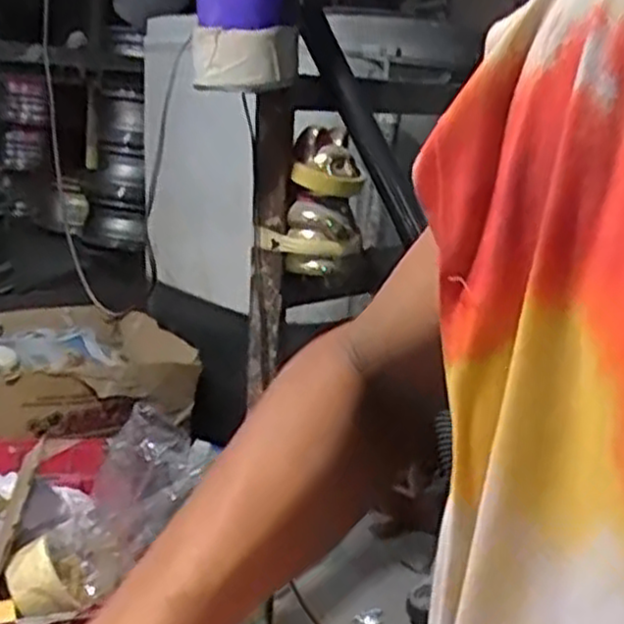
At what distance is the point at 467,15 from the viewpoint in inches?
61.05

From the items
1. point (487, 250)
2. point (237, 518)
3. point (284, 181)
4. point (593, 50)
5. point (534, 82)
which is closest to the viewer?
point (593, 50)

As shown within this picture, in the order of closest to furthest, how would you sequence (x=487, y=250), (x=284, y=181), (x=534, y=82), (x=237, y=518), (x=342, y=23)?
(x=534, y=82) < (x=487, y=250) < (x=237, y=518) < (x=284, y=181) < (x=342, y=23)

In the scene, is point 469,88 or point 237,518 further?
point 237,518

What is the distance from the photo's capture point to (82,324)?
1565mm

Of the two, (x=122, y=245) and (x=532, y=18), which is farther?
(x=122, y=245)

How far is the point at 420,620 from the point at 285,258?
20.97 inches

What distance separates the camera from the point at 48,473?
1105 mm

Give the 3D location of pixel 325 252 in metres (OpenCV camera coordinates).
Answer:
(0.014, -0.060, 0.789)

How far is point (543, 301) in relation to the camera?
0.833ft

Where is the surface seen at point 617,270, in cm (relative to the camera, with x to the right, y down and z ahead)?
(9.1, -1.2, 22.8)

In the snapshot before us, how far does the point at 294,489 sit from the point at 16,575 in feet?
2.077

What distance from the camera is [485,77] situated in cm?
28.3

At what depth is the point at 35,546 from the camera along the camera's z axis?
2.922 ft

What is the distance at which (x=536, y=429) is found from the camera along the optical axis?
26.5 cm

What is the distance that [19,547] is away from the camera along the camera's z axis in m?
0.921

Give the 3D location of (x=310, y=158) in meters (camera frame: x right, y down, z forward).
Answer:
(-0.001, -0.151, 0.767)

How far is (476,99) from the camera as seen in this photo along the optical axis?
28.6cm

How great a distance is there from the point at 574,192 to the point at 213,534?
0.687 ft

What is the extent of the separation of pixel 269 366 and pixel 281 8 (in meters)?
0.356

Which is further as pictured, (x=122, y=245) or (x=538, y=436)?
(x=122, y=245)

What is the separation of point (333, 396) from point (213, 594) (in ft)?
0.363

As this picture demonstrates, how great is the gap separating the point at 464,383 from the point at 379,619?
2.813ft
